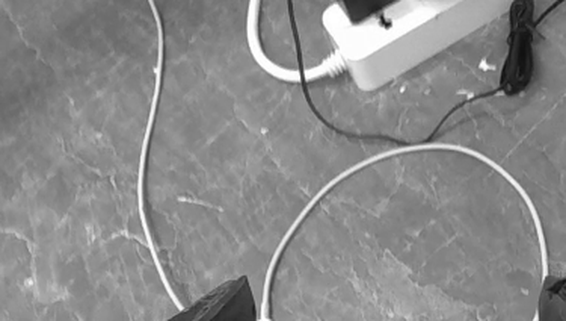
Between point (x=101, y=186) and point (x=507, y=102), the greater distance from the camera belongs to point (x=101, y=186).
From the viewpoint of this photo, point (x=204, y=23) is 48.7cm away.
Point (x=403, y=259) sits 34.0cm from the camera.
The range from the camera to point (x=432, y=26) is 38.3cm.
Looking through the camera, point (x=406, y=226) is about 34.9cm away.
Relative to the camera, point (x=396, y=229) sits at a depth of 35.0cm.
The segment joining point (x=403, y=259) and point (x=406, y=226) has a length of 1.9cm.
